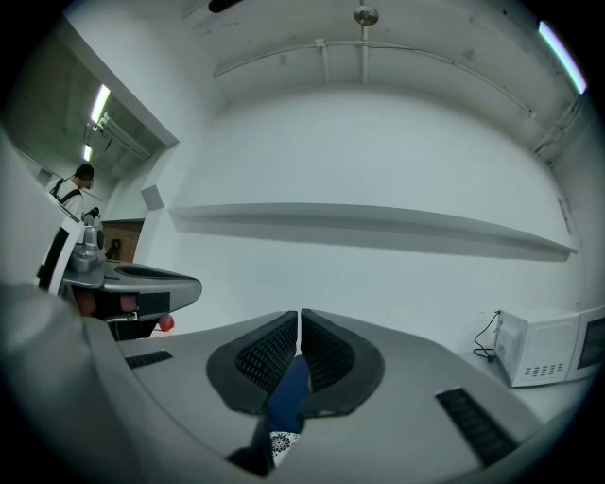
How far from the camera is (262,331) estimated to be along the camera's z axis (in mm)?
71

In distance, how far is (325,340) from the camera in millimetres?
75

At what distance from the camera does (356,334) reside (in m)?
0.066

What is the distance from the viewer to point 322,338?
7.7cm

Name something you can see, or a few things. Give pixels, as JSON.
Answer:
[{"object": "chair", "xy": [289, 396]}, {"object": "cushion", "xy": [281, 444]}]

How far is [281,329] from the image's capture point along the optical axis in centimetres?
8.2

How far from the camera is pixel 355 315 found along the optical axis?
615mm
